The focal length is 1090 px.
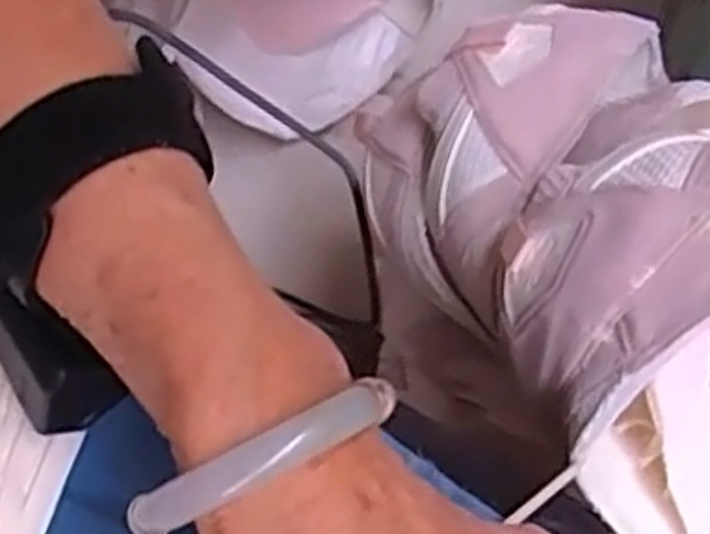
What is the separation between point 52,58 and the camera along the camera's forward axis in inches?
10.09

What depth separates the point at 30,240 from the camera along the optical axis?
25.8 centimetres

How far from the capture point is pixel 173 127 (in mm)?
257

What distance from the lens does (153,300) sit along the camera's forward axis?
23.7 cm

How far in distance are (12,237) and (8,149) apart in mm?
21

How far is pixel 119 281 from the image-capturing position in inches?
9.50

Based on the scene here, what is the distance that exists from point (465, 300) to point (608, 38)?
0.451 feet

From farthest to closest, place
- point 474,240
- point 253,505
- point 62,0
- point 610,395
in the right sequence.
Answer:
point 474,240
point 610,395
point 62,0
point 253,505

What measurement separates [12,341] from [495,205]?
0.747 feet

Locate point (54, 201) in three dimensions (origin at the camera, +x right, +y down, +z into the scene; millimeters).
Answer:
(-67, -14, 246)

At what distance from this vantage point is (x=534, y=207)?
0.442 metres

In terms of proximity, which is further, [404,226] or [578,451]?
[404,226]

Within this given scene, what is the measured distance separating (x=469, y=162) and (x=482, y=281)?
53mm

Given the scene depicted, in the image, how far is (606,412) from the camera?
1.246 feet

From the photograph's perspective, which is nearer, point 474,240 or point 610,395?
point 610,395

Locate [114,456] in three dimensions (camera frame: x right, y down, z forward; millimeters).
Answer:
(-70, 56, 317)

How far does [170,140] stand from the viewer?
0.842 ft

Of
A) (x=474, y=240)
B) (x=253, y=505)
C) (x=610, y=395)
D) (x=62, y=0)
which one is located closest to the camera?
(x=253, y=505)

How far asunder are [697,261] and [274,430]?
213mm

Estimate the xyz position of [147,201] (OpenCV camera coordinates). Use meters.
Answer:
(-0.046, -0.014, 0.244)

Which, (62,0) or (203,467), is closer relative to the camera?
(203,467)

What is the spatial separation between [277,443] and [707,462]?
27.5 centimetres

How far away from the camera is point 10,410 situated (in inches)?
12.48
